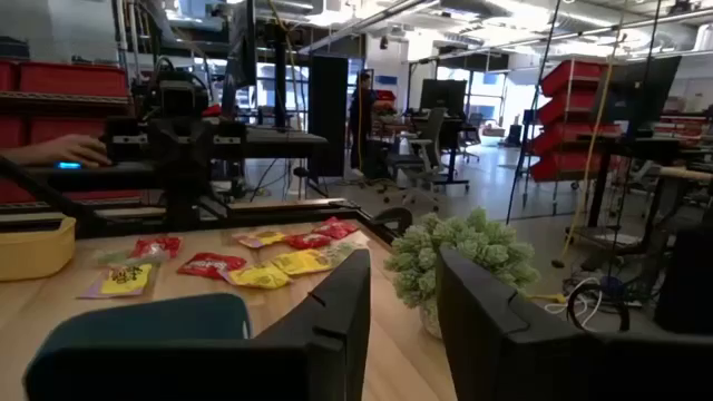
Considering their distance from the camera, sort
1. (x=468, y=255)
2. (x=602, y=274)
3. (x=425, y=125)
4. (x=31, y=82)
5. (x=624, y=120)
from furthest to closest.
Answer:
(x=425, y=125) → (x=624, y=120) → (x=602, y=274) → (x=31, y=82) → (x=468, y=255)

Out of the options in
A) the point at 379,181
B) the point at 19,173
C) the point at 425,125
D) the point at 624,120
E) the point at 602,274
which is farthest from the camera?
the point at 379,181

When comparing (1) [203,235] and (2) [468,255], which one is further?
(1) [203,235]

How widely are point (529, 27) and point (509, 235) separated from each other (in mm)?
5645

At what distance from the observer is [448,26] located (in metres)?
5.107

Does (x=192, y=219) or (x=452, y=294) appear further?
(x=192, y=219)

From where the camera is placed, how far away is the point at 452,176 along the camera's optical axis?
437.9cm

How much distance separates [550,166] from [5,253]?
13.869ft

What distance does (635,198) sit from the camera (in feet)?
13.273

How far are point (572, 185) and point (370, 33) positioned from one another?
3.454 metres

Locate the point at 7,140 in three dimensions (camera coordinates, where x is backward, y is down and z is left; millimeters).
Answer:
(-2173, -374, 2127)

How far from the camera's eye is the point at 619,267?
263.4 centimetres

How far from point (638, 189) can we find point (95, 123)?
201.77 inches

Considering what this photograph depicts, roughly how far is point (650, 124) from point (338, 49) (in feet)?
12.797

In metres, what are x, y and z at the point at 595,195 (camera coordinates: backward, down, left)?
(-3.214, -0.066, -2.104)

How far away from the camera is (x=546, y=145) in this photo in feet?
12.370

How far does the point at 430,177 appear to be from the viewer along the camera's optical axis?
4.186 meters

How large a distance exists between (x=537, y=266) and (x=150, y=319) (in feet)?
9.143

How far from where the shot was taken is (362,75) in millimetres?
4427

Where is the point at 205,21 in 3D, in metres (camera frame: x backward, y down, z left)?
(-4.145, -2.084, 1.772)

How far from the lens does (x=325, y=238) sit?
68.7 centimetres

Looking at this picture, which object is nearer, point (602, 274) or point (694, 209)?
point (694, 209)

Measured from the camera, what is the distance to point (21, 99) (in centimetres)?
211.2
